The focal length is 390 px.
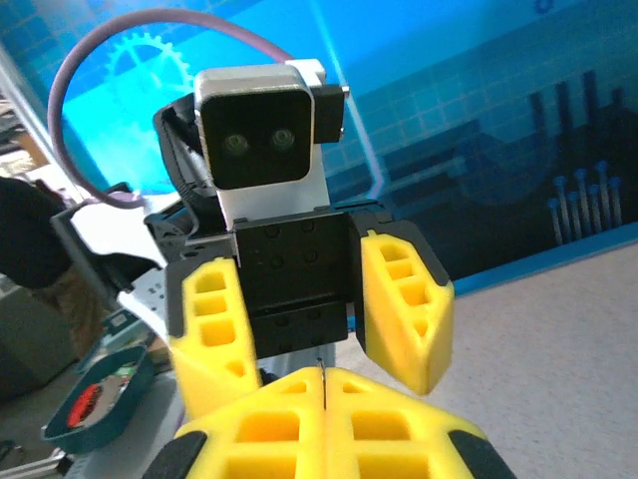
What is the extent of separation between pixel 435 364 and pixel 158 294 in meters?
0.44

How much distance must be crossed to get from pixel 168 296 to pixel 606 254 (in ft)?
2.56

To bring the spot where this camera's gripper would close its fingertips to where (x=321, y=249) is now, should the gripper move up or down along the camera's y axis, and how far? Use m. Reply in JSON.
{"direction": "up", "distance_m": 0.032}

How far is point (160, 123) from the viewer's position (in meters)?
0.23

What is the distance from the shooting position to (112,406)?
0.76 m

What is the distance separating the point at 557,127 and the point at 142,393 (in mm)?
984

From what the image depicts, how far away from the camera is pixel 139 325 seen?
3.341 ft

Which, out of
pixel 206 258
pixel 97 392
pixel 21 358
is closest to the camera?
pixel 206 258

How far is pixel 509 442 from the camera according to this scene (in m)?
0.47

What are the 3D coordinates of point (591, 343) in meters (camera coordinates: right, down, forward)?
(0.381, 0.141, 0.542)

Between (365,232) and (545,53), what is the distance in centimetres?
65.4

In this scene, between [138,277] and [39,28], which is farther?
[39,28]

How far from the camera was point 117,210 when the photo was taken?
1.258 ft

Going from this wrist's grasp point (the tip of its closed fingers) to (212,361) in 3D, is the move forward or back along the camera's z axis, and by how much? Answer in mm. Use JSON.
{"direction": "forward", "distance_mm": 22}

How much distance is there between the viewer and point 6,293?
2.67 metres

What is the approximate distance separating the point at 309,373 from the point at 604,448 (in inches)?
19.78

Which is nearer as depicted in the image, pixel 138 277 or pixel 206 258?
pixel 206 258

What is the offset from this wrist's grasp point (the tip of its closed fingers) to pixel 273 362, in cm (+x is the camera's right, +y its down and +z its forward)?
(-2.4, 2.4, 9.7)

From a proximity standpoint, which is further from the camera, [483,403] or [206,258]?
[483,403]

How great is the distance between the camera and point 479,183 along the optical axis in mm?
723

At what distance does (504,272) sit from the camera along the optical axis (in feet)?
2.53

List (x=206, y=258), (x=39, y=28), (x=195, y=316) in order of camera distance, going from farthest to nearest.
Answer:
(x=39, y=28), (x=206, y=258), (x=195, y=316)

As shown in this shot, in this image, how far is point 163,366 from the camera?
938 mm

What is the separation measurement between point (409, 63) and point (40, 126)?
0.65 meters

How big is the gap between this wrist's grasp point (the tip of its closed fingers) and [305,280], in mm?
93

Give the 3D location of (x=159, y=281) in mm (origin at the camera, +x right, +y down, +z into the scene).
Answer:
(-206, 49, 500)

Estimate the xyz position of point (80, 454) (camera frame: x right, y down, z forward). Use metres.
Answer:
(-0.471, 0.414, 0.758)
